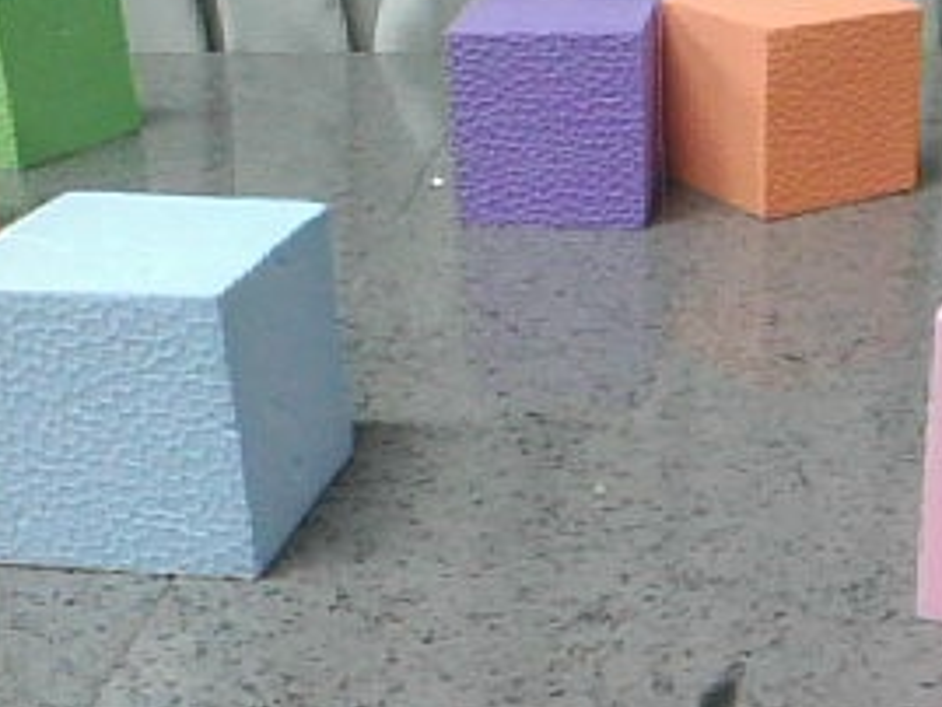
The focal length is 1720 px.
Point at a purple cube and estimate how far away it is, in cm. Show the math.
Position in the image: (551, 68)
Edge pixels: (453, 110), (656, 110)
Size in pixels = 656 - 453 = 203 px
True size ~ 6.2 cm
Distance = focal length * true size / size in pixels = 1720 * 6.2 / 203 = 52.5 cm
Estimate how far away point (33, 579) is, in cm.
34.1
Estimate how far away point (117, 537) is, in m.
0.339
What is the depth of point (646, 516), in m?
0.357
